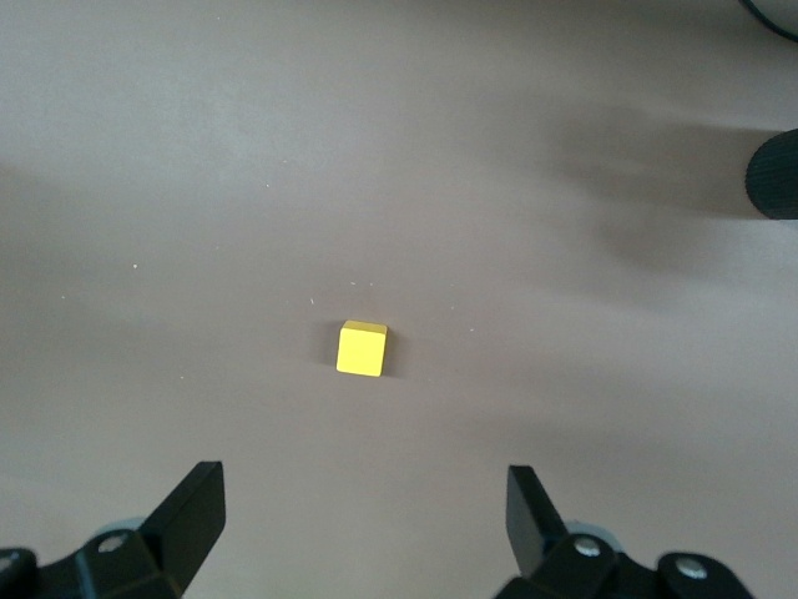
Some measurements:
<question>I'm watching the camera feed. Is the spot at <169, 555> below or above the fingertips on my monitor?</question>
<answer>Below</answer>
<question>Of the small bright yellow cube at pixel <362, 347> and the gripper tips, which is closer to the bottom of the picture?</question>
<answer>The gripper tips</answer>
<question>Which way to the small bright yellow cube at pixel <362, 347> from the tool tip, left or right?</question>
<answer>Left</answer>
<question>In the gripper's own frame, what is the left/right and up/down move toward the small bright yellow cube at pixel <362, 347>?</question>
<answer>30mm to the left, then 34mm down</answer>
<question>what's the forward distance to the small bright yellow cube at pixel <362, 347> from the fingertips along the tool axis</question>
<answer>About 371mm</answer>
